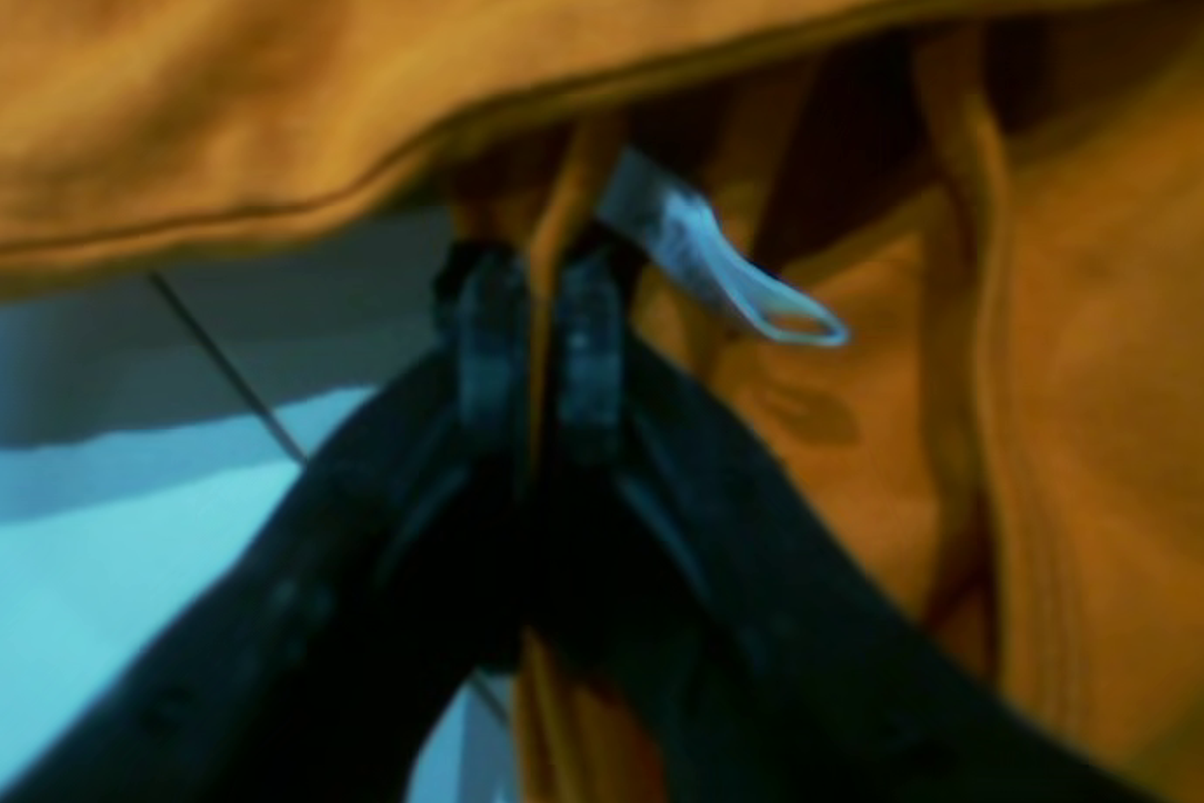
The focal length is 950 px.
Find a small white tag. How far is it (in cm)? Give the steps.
Location: (712, 255)
Edge pixels: (611, 175), (813, 344)
Size in the image = √((813 - 611)² + (344 - 175)²) = 263 px
Physical size ≈ 3.4 cm
Depth = focal length · physical size / size in the image = 950 · 3.4 / 263 = 12.3 cm
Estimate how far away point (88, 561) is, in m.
0.129
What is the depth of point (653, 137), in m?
0.120
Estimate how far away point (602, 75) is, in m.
0.104
